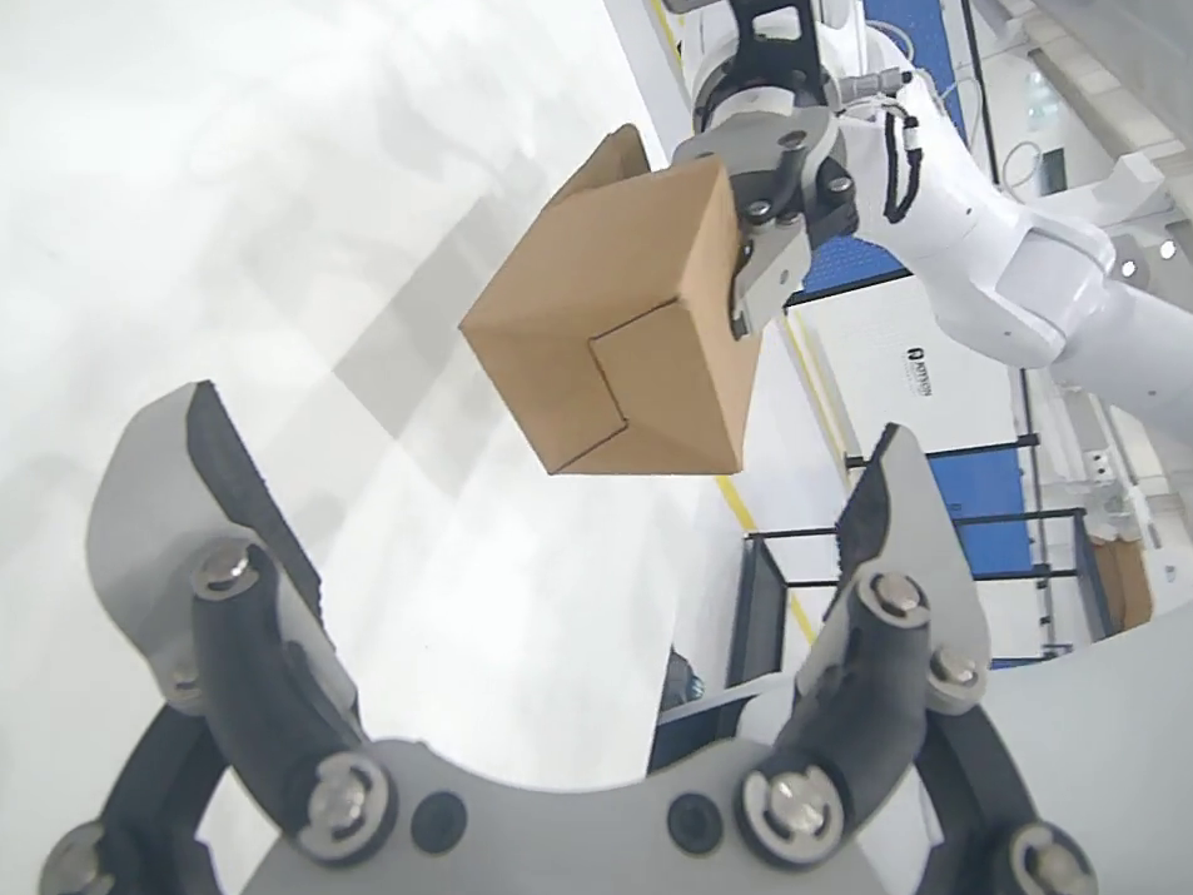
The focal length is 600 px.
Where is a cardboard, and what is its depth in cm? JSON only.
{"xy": [602, 337], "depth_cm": 18.4}
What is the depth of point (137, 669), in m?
0.18
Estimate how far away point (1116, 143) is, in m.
4.81
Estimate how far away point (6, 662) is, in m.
0.15
